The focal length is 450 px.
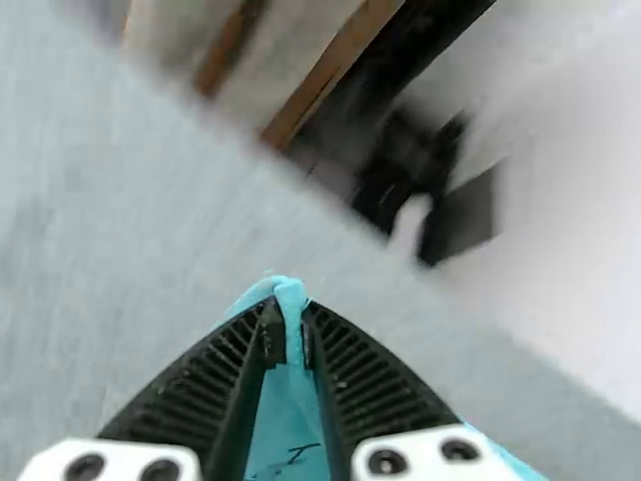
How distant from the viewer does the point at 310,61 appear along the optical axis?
2.302 feet

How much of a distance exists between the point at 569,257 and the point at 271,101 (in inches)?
23.71

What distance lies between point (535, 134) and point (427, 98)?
406 mm

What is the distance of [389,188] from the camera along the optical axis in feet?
4.26

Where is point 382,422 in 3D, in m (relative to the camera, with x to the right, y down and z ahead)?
(0.013, 0.034, 0.084)

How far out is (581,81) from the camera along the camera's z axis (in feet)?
3.16

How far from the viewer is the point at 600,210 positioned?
2.685 feet

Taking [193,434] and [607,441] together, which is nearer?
[193,434]

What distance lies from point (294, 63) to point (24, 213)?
1.548 feet

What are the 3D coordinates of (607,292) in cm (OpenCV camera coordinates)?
(48.6, 9.2, 74.8)

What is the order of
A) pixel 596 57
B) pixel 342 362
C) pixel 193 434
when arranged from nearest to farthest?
pixel 193 434
pixel 342 362
pixel 596 57

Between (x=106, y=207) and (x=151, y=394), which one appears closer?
(x=151, y=394)

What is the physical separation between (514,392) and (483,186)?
72.5 centimetres

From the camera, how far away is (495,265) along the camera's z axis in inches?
39.08

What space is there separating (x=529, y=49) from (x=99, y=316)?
3.764 ft

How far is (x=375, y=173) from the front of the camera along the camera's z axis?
4.367 feet

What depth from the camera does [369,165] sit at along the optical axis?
4.422 ft

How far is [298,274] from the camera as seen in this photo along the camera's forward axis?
0.44m

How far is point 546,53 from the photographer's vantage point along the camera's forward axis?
107.6 centimetres

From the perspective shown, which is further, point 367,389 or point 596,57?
point 596,57

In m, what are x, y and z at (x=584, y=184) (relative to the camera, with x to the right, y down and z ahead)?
(0.519, -0.097, 0.869)

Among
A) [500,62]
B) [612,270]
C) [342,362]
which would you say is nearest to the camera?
[342,362]

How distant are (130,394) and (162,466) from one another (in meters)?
0.29
